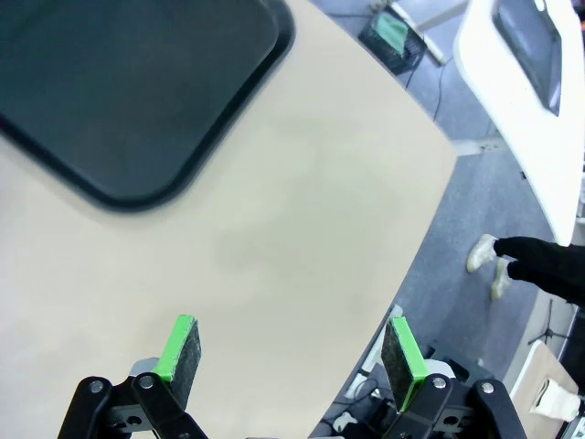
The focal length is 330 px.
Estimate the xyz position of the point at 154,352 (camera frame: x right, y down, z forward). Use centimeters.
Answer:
(-12.2, 11.0, 25.8)

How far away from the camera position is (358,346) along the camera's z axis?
0.346 metres

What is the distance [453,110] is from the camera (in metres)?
1.592

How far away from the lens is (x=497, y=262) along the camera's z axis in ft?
5.857

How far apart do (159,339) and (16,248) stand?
151 mm

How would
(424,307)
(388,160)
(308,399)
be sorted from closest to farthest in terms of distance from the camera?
1. (308,399)
2. (388,160)
3. (424,307)

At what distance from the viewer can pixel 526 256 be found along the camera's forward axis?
137.2cm

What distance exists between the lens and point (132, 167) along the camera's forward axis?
0.243m

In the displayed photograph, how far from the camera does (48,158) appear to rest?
209 millimetres

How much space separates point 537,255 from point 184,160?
1657 millimetres

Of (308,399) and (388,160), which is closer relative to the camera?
(308,399)

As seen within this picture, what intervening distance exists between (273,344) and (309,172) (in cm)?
16.9

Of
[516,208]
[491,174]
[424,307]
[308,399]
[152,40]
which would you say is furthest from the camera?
[516,208]

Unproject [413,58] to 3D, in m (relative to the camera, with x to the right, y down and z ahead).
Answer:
(0.576, -0.808, 1.369)

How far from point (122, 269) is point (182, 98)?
0.501 ft

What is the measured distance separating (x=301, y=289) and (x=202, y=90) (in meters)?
0.206

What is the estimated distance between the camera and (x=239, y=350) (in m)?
0.291

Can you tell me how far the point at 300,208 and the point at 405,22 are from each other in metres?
1.527

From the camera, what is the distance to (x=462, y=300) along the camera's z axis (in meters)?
1.665

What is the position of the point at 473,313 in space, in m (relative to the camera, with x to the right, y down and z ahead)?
(1.072, 0.514, 1.723)

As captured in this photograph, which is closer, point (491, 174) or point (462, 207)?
point (462, 207)

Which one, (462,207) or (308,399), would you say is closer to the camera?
(308,399)

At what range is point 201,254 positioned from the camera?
274 millimetres
